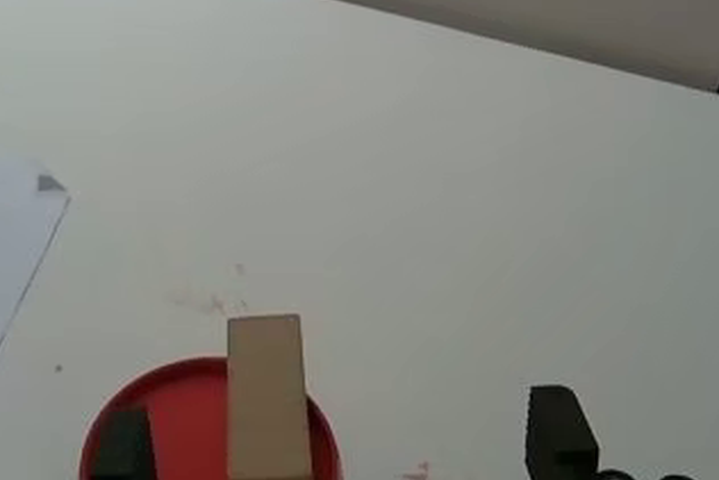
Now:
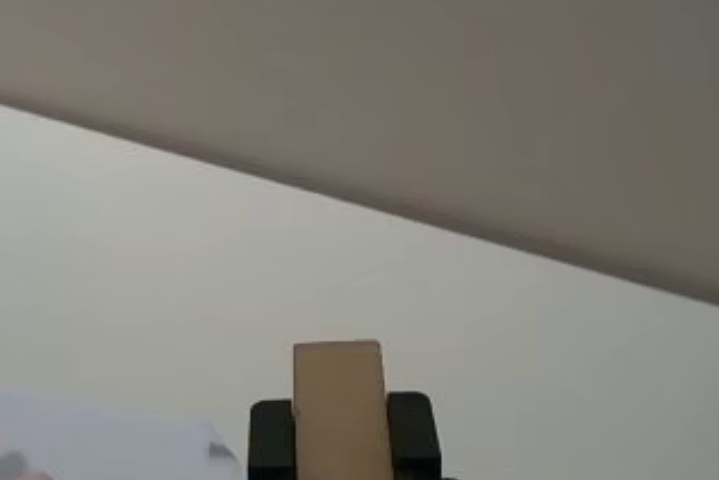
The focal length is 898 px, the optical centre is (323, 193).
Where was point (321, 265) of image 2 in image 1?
[159, 18]
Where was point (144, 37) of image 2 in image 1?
out of view
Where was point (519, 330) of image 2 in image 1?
[357, 73]
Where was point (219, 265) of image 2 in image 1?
[52, 20]
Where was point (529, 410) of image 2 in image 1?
[362, 141]
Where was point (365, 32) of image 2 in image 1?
out of view
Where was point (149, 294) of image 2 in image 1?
out of view
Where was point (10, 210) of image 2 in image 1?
out of view
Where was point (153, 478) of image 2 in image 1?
out of view
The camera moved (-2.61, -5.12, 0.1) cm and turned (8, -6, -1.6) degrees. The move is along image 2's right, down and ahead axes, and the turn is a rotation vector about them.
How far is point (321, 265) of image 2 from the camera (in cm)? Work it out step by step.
Match in image 1: (159, 18)
Lens distortion: small
With the camera's turn undone = (159, 18) rotated by (-8, 6, 1.6) degrees = (260, 144)
Parallax in y = 144 - 265 = -121 px
Pixels from centre = 144 - 193 = -49 px
Depth = (focal length * move down - pixels from centre * move ahead) / parallax = (898 * (-5.12) - (-49) * 0.1) / (-121) = (-4597.76 - (-4.9)) / (-121) = -4592.86 / (-121) = 38.0 cm
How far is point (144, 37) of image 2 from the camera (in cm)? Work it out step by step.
Match in image 1: out of view, so can't triangulate
Depth: about 47.1 cm
